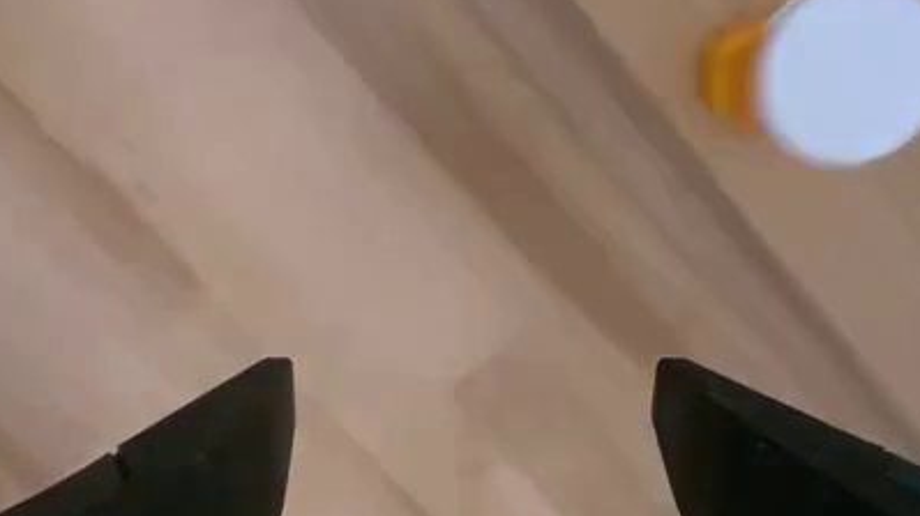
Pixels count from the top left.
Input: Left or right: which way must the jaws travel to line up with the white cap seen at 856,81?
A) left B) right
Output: B
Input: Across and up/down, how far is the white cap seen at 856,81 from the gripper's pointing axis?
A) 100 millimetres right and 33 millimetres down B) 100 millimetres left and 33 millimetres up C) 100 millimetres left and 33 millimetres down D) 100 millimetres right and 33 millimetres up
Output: D
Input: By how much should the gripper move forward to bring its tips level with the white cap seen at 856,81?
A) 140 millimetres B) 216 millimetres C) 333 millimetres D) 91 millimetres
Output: D
